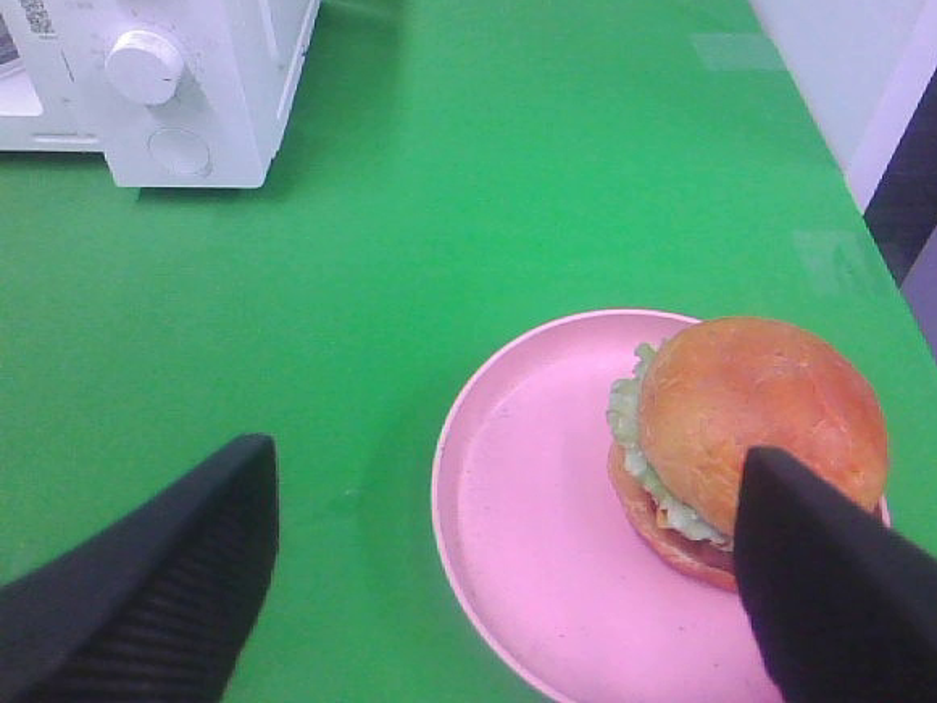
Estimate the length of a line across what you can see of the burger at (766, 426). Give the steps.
True size: about 11.5 cm
Edge pixels: (621, 499), (863, 378)
Apparent size = sqrt((863 - 621)^2 + (499 - 378)^2) = 271 px
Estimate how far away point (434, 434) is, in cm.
39.8
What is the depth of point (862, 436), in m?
0.309
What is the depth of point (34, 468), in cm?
37.9
